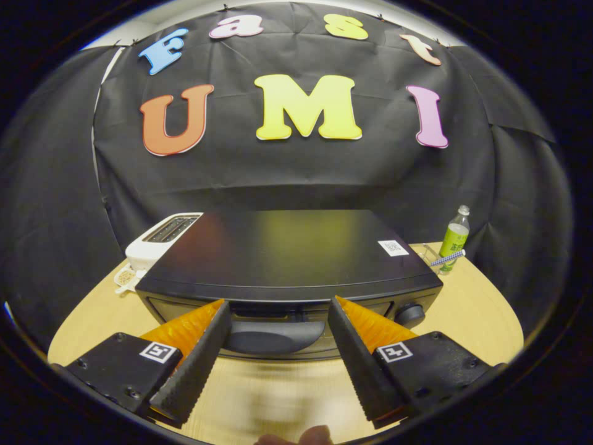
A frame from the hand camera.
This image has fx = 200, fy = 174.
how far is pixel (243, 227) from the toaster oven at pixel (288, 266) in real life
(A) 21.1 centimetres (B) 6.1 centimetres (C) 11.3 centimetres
(C)

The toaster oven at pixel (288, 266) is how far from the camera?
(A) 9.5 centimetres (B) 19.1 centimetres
(B)

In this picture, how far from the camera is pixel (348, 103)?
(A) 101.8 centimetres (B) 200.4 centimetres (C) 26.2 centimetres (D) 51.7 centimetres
(D)

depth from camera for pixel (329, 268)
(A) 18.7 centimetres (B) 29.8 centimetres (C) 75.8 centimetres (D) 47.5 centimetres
(A)

